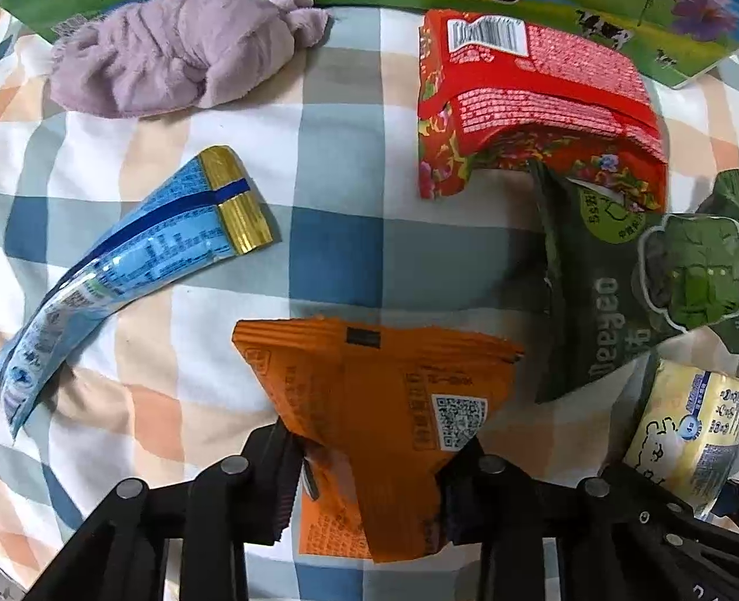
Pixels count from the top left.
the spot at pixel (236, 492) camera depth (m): 0.06
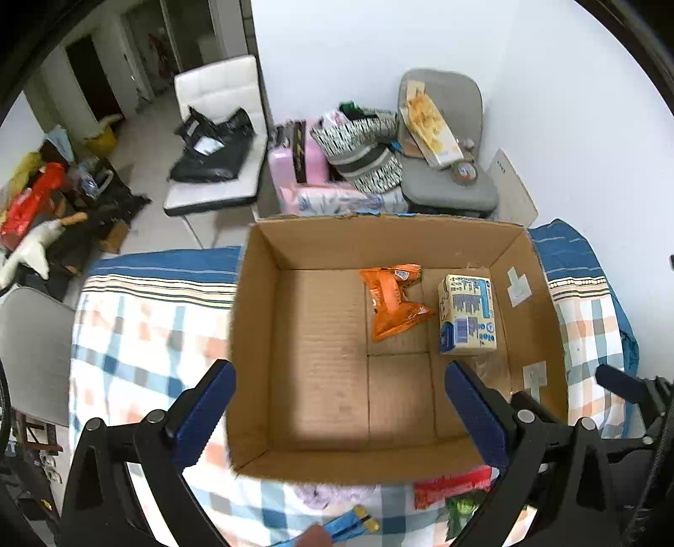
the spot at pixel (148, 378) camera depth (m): 0.29
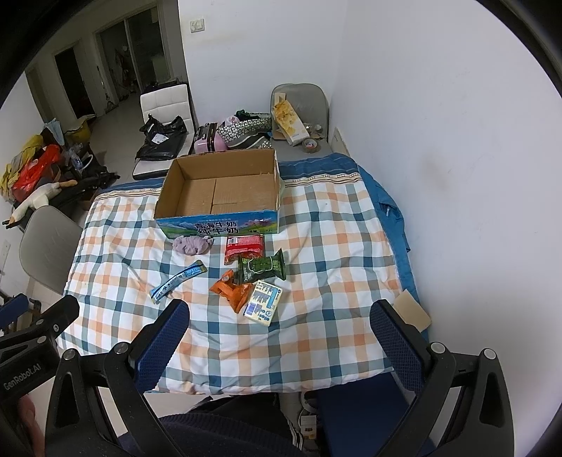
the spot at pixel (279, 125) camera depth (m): 1.31
